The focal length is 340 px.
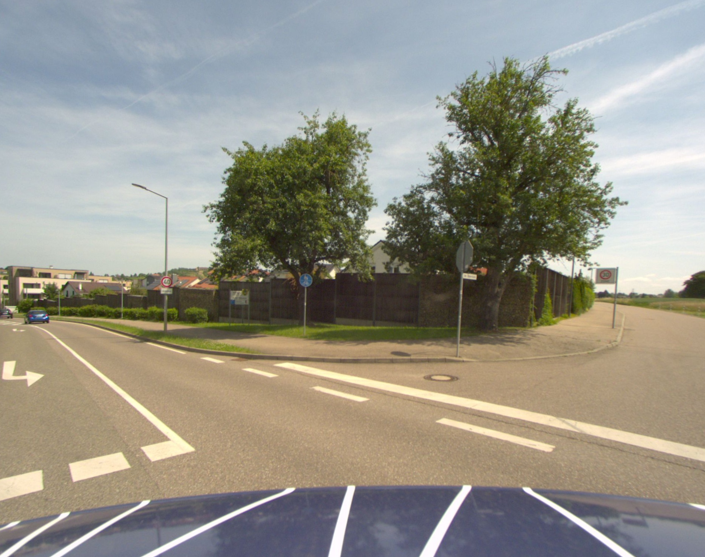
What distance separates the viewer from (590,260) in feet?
45.8

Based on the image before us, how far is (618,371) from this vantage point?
926cm

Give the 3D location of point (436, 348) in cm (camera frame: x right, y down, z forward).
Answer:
(300, 252, 1203)

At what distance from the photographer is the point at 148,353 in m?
13.1

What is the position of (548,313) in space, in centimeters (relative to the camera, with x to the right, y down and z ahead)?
(1115, 203, 1944)

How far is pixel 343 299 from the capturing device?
76.3 feet

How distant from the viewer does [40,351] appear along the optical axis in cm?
1361

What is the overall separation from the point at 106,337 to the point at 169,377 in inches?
603

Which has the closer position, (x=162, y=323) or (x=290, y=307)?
(x=290, y=307)

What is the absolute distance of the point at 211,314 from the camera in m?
29.3

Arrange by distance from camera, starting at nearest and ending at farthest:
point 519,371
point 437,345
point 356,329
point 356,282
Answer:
1. point 519,371
2. point 437,345
3. point 356,329
4. point 356,282

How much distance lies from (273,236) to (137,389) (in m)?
10.1

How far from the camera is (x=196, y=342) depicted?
47.8ft

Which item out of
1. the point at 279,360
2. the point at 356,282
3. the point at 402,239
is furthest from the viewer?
the point at 356,282

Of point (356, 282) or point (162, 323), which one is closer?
point (356, 282)

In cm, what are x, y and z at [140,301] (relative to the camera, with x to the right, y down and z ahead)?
(-2570, 278, 4125)

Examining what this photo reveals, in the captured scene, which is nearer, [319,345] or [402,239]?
[319,345]

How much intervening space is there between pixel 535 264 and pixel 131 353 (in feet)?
59.1

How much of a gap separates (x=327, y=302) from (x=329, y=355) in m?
12.9

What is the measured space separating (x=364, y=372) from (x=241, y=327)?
645 inches

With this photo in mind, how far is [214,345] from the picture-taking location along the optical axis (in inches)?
513

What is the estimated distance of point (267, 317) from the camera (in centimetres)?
2667

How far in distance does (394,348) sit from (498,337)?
17.1ft
